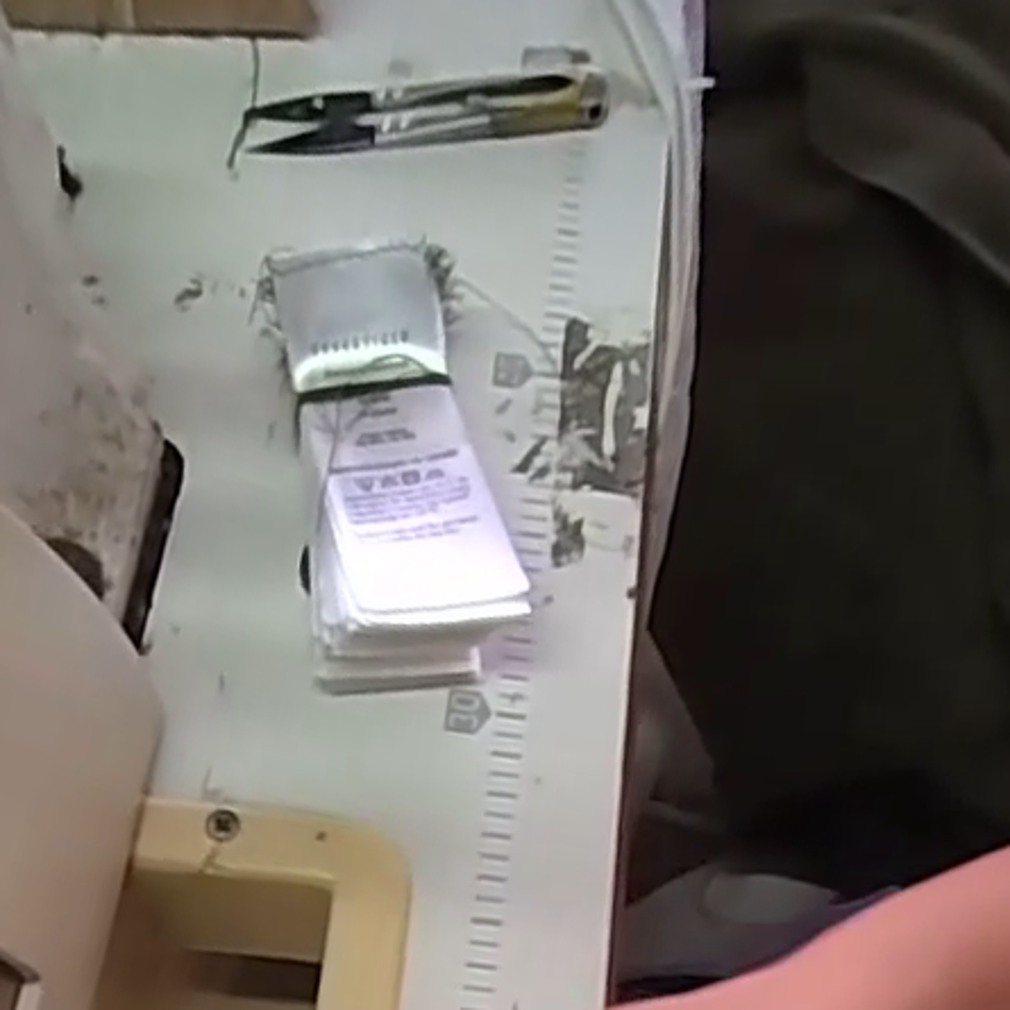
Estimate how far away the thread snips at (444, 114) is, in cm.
40.6
